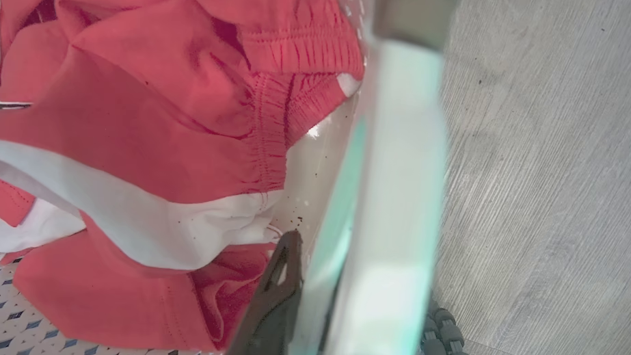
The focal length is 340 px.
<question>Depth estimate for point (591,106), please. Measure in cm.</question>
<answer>38.2 cm.</answer>
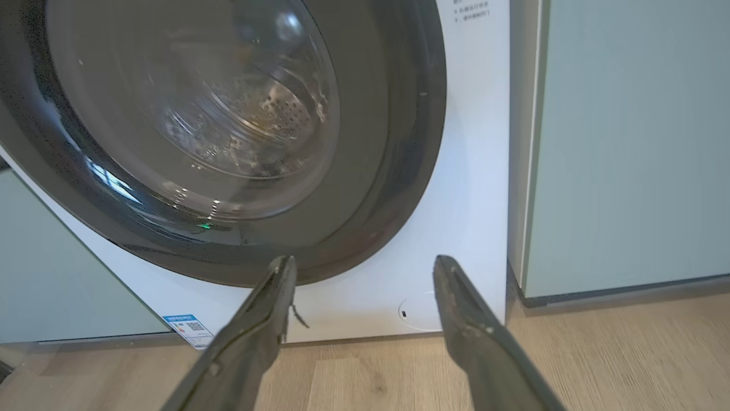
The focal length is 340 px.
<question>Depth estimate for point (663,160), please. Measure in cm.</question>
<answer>38.2 cm.</answer>
